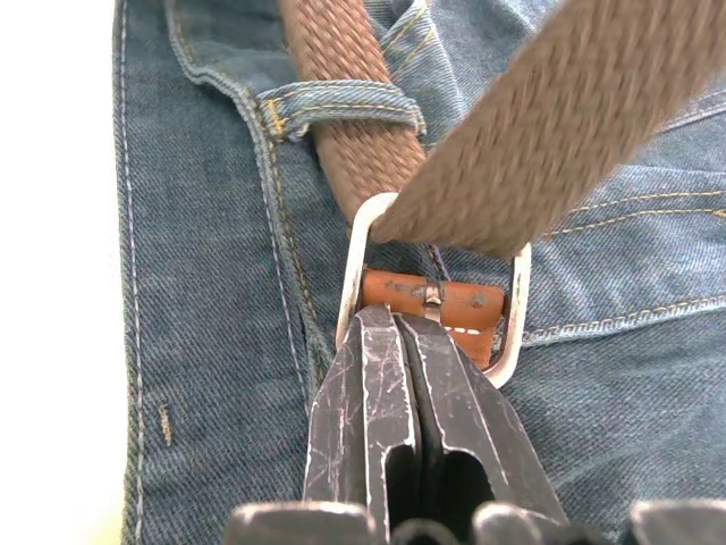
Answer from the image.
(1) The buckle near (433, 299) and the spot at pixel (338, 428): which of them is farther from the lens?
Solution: the buckle near (433, 299)
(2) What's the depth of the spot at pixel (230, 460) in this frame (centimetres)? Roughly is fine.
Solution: roughly 10 centimetres
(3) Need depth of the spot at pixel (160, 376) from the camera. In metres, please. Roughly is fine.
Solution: roughly 0.10 metres
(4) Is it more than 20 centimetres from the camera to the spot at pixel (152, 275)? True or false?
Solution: false
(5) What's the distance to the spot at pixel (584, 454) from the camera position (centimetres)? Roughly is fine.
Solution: roughly 11 centimetres
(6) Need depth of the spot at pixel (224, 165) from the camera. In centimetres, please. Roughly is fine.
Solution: roughly 13 centimetres
